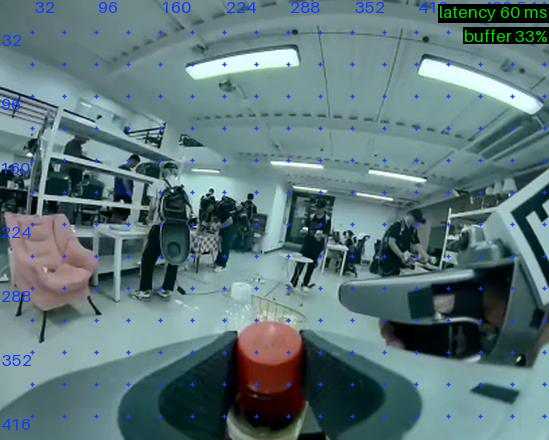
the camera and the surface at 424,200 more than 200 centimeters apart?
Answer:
Yep.
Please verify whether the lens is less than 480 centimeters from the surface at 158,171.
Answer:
Yep.
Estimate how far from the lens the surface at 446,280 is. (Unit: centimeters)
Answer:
12
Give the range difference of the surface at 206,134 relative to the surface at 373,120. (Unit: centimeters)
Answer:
132
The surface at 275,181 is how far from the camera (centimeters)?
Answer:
498
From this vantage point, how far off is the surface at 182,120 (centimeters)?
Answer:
350
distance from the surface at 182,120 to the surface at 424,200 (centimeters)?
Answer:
604
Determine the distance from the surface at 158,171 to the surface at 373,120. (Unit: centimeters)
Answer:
336
